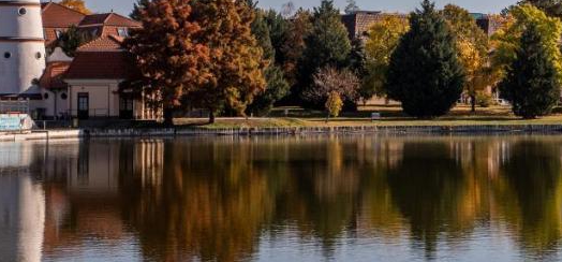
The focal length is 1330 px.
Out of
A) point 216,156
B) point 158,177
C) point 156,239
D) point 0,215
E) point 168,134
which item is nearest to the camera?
point 156,239

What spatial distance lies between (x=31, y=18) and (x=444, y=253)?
57.7 m

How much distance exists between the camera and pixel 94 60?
79293 mm

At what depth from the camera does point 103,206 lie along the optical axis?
33070 millimetres

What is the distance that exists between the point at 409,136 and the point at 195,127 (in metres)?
12.3

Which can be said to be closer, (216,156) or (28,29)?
(216,156)

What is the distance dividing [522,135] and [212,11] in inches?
744

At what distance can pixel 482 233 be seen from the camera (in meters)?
26.5

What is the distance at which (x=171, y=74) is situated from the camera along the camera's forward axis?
238ft

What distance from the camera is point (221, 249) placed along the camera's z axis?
2492 cm

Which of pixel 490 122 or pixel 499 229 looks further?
pixel 490 122

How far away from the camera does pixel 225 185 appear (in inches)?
1532

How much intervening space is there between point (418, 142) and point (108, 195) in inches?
1170

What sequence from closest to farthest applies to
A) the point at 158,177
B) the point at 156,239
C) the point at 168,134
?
the point at 156,239 < the point at 158,177 < the point at 168,134

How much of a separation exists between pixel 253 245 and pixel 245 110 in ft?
171

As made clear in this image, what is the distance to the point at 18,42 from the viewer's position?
3057 inches

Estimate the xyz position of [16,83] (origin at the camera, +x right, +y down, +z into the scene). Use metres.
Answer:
(-15.24, -2.78, 78.31)

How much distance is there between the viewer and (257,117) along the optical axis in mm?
80015

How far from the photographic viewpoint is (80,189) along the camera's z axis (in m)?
38.1

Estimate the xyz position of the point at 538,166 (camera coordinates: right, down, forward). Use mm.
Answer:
(8823, 1242, 45036)

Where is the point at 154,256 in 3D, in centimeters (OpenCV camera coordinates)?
(-224, 223, 2412)

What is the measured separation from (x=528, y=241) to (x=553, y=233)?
4.43 ft

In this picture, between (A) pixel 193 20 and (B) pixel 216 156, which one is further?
(A) pixel 193 20
